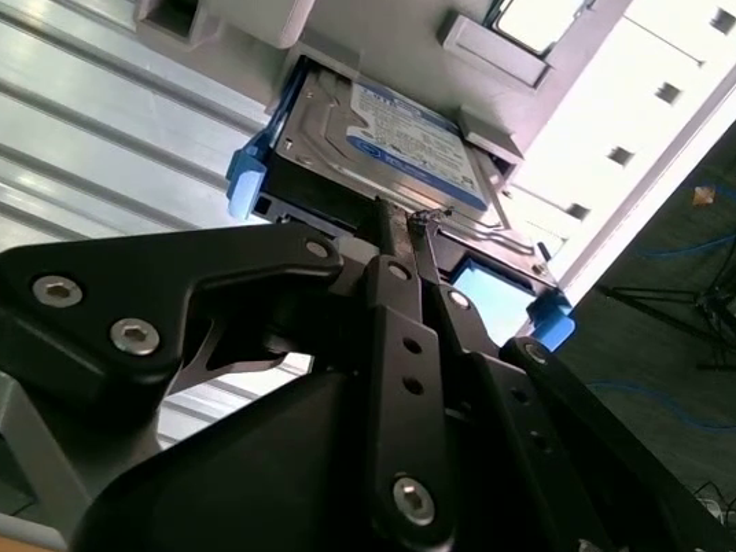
- distance the surface at (430, 19) to the surface at (224, 496): 263 mm
- measured depth of the surface at (102, 232): 343 mm
- the surface at (635, 36) distance to camera: 281 mm
- Euclidean the surface at (102, 232)–the surface at (170, 52): 128 mm
- measured depth of the surface at (430, 19): 270 mm
- distance between the surface at (320, 426) and the surface at (635, 36): 288 mm
